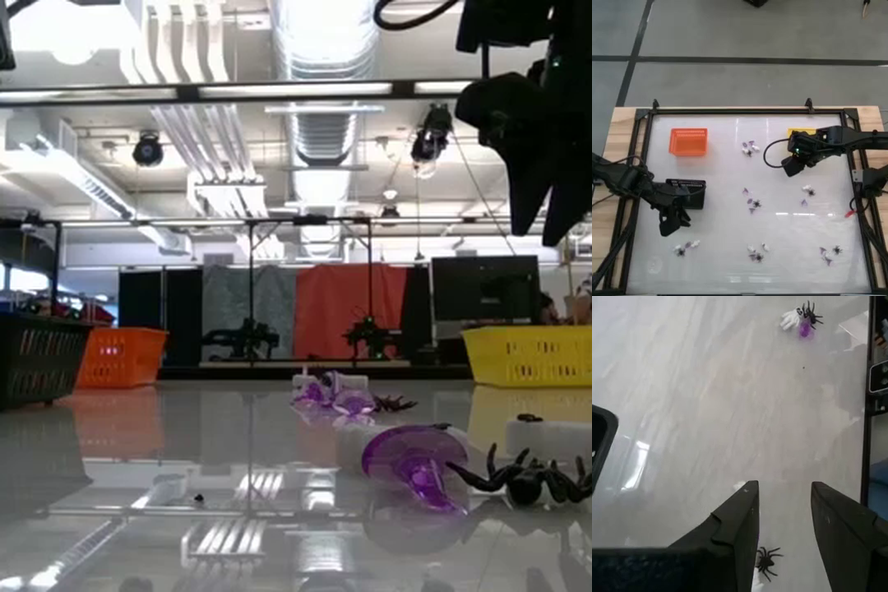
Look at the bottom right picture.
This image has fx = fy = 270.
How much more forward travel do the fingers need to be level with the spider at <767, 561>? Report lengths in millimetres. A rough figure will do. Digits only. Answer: 96
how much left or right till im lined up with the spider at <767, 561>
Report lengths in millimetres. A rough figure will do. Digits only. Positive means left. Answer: +5
